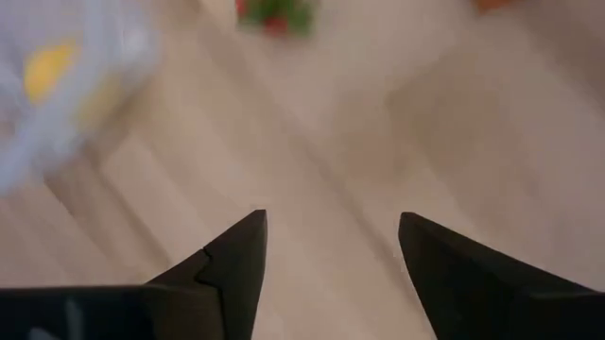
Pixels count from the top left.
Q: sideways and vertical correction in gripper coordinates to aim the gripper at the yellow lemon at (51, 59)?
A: Aligning the claw with the yellow lemon at (51, 59) in the gripper's frame takes 15.1 centimetres to the left and 5.5 centimetres up.
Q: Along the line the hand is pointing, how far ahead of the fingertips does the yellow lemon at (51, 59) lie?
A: 8.7 centimetres along the approach axis.
